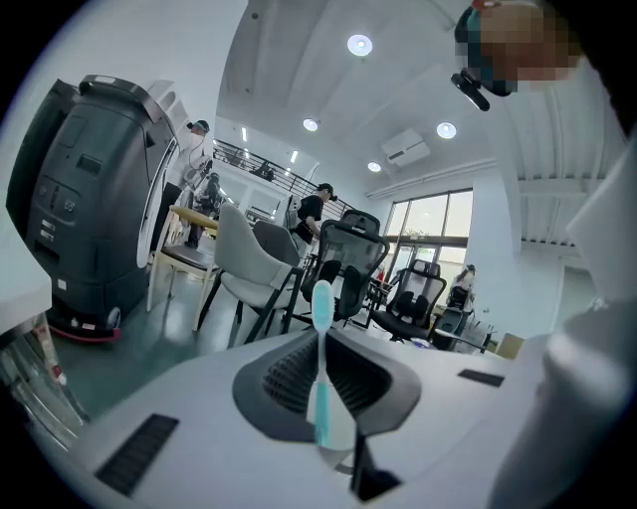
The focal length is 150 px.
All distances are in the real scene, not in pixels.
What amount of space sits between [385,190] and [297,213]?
5010 mm

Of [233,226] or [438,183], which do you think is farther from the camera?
[438,183]

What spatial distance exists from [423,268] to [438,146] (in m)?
4.50

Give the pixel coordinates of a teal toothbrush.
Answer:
(320,399)

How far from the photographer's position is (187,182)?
108.2cm

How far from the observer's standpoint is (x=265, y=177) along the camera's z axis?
4.90m

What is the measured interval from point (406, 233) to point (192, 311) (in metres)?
5.57

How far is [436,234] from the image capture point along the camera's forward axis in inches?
146.31

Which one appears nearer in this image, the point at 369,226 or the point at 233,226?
the point at 233,226

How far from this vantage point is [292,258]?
3.190ft

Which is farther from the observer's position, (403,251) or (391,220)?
(391,220)

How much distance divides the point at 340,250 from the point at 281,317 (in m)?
0.93

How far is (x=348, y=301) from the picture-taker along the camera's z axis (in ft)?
3.45

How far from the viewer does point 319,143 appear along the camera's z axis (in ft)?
15.80

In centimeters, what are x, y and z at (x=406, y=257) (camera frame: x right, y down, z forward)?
(281.3, 9.0, 441.4)

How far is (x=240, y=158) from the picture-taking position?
14.665 feet

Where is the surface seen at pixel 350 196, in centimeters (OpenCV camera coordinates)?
(132.1, -243.3, 587.9)

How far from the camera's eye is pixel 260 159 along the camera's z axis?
4894 mm
